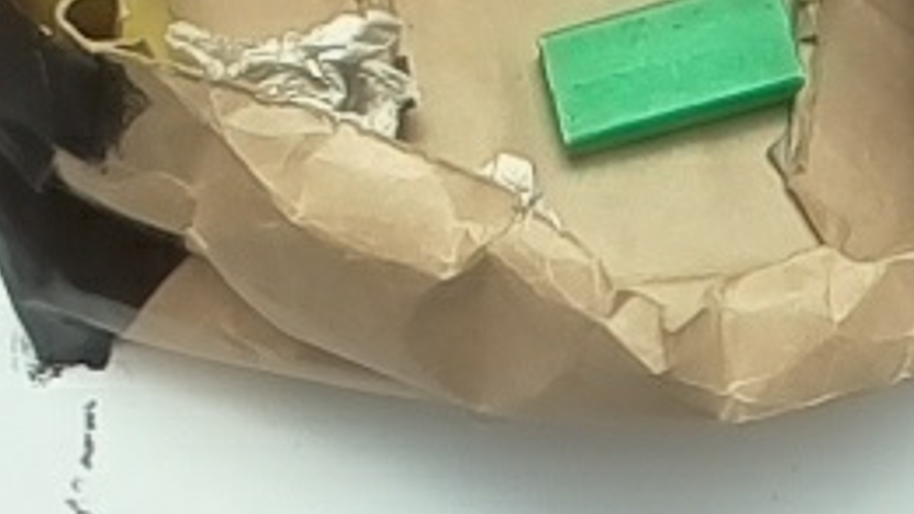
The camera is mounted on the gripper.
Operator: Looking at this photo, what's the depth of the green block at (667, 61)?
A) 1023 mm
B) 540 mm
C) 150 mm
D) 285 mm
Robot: D)
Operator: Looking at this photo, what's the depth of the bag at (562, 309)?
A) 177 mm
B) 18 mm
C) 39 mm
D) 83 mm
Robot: A)
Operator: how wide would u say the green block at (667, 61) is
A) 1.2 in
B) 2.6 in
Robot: A)
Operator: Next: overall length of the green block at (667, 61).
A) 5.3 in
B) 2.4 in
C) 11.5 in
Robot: B)
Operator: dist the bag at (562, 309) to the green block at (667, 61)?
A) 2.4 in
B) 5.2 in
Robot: B)
